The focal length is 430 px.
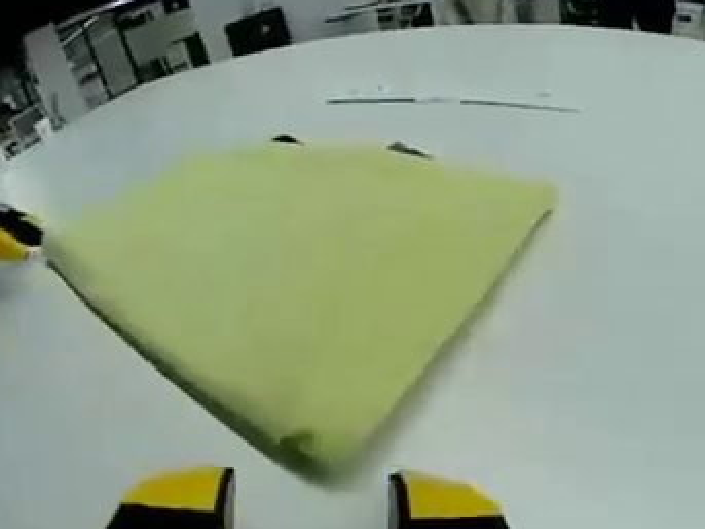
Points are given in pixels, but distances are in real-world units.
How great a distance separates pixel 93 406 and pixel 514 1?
2405 mm

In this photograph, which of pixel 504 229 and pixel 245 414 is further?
pixel 504 229

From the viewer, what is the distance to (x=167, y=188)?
1.190ft

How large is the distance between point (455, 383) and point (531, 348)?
3.2 centimetres

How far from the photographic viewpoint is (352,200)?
260 millimetres

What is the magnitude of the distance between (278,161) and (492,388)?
26.3 centimetres

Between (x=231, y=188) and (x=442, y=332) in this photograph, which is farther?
(x=231, y=188)

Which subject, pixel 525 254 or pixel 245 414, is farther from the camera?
pixel 525 254

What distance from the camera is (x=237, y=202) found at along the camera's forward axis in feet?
0.973

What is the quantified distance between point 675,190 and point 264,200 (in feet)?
0.888

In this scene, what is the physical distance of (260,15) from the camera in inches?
93.00

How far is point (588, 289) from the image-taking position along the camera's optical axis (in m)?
0.166

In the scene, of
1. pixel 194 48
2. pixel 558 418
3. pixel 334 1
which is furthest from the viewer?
pixel 194 48

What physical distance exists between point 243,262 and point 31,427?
5.72 inches

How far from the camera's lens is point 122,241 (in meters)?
0.293

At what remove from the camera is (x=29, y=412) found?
16.6 cm

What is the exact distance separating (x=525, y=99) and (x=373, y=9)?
228.7cm

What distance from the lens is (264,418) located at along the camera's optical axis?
14.5cm

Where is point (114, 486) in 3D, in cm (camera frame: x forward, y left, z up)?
(12.9, 8.7, -8.4)

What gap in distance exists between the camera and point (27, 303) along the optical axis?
261mm

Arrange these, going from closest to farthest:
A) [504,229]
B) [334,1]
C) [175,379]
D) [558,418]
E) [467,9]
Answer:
[558,418]
[175,379]
[504,229]
[467,9]
[334,1]

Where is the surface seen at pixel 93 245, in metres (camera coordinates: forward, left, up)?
(0.300, 0.204, 0.015)

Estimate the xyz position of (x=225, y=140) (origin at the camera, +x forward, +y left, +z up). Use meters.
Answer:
(0.461, 0.142, 0.140)
